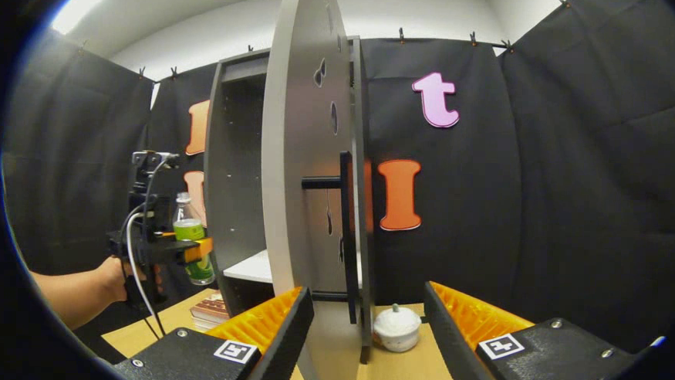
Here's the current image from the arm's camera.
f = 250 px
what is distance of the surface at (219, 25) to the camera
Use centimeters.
Estimated at 120cm.

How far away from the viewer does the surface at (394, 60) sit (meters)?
The camera is 0.95m from the surface at (394, 60).

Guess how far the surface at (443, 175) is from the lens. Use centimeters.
Depth: 92cm.

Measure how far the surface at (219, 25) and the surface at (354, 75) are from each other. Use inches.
They're about 59in apart.

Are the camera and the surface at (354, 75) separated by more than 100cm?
No.

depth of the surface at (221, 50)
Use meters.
Estimated at 1.18m.

